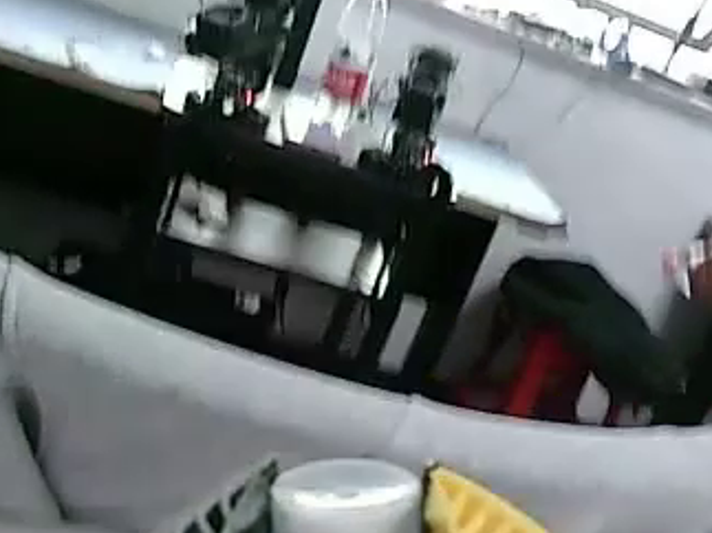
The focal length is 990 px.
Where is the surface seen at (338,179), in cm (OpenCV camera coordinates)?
(-2.4, -12.1, 138.0)

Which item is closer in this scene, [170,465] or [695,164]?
[170,465]

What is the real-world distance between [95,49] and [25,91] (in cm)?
14.5

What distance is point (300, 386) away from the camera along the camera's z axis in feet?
1.59

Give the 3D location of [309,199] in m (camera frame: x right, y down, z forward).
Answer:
(-0.065, -0.094, 1.400)

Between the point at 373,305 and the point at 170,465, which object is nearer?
the point at 170,465

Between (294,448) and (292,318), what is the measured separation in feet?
3.47

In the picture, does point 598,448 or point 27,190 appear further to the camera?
point 27,190

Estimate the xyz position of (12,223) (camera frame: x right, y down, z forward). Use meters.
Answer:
(-0.634, -0.079, 1.863)

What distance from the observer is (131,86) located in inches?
63.99

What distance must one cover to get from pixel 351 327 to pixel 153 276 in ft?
1.02

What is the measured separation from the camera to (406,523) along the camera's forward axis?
0.12m

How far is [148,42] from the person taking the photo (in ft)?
6.18

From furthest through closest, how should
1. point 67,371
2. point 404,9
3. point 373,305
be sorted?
point 404,9
point 373,305
point 67,371

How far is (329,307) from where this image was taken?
1538mm

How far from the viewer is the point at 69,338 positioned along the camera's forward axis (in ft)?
1.51

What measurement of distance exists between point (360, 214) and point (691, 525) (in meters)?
0.91

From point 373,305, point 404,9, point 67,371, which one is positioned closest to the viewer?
point 67,371

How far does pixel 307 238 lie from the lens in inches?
58.78

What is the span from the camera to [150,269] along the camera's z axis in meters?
1.49

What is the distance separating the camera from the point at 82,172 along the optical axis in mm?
1820

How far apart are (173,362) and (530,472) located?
0.614 feet

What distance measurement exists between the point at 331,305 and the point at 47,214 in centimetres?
63.6
